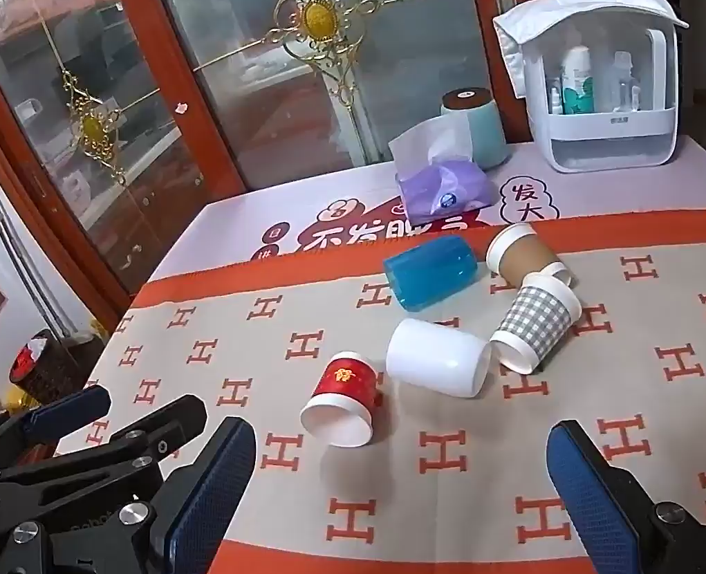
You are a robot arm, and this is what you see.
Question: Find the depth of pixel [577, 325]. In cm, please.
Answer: 43.2 centimetres or so.

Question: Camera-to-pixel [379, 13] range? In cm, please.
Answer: 71.2 centimetres, roughly.

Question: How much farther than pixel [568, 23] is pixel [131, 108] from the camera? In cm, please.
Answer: Roughly 45.3 centimetres.

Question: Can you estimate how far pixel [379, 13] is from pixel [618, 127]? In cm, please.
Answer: It comes to 49.4 centimetres.

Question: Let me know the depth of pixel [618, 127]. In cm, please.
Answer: 56.1 centimetres.

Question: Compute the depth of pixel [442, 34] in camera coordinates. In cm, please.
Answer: Close to 72.5 centimetres.

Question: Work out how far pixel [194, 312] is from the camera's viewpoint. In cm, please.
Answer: Roughly 69.4 centimetres from the viewpoint.

